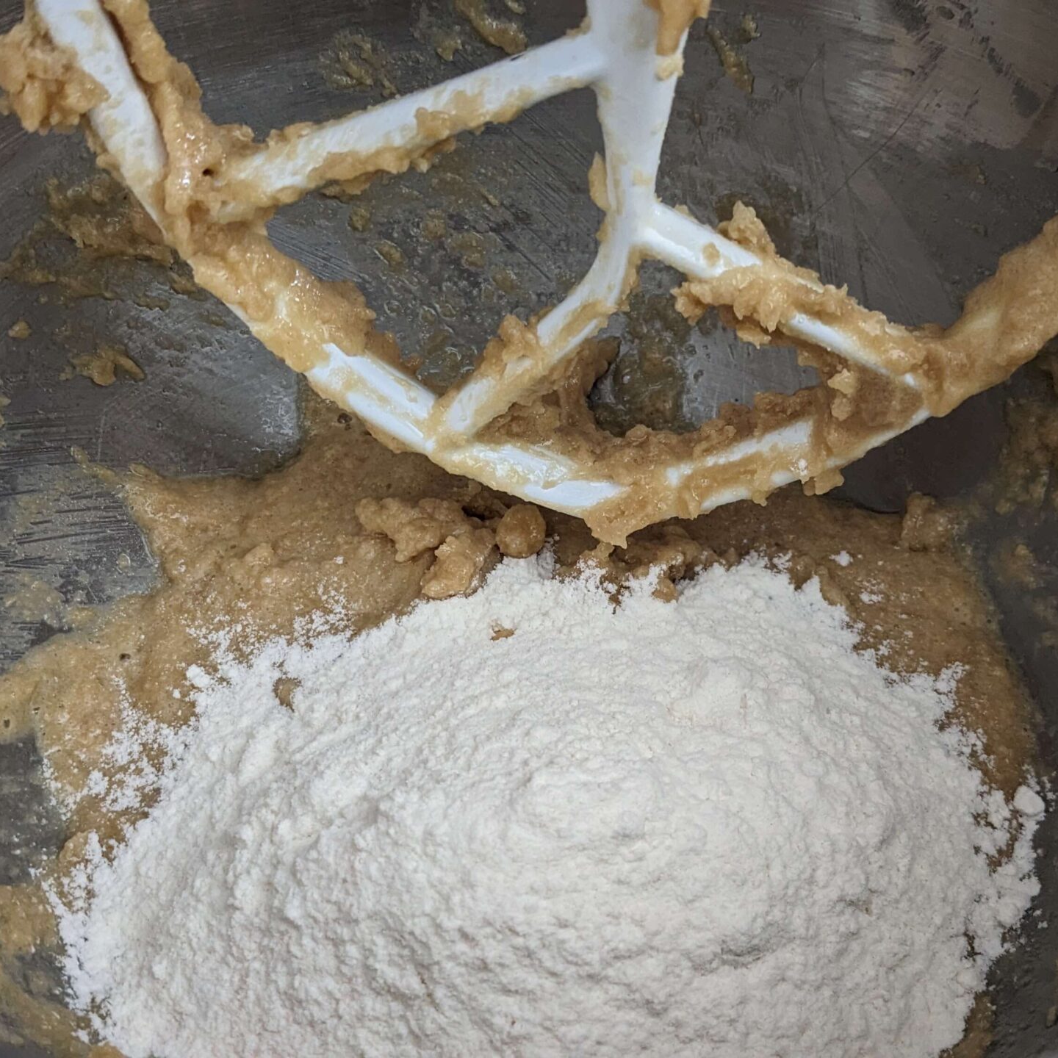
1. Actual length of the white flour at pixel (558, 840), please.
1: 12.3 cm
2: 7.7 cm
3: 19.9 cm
1
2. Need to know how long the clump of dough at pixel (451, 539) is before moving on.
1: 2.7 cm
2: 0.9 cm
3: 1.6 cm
1
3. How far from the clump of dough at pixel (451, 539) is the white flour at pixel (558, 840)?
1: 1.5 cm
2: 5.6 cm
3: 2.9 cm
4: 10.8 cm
2
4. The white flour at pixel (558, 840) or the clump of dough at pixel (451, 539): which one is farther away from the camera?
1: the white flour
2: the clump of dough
2
